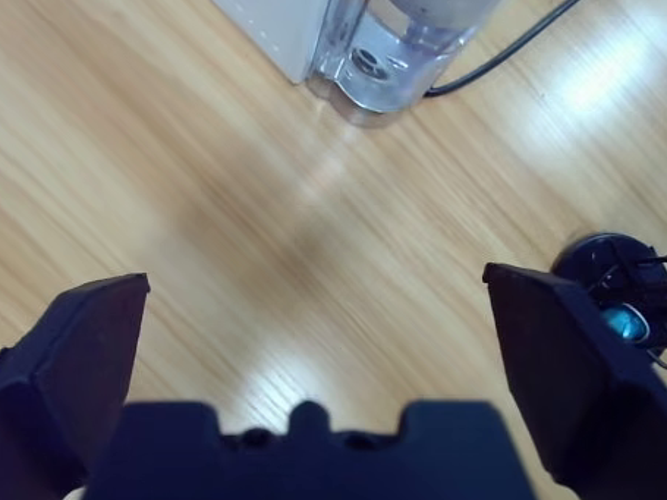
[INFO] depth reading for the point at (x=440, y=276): 32.4 centimeters
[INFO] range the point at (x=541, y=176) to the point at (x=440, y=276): 11.5 centimeters
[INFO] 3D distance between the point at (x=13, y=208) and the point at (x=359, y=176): 23.0 centimeters
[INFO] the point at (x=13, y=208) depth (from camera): 26.9 centimeters
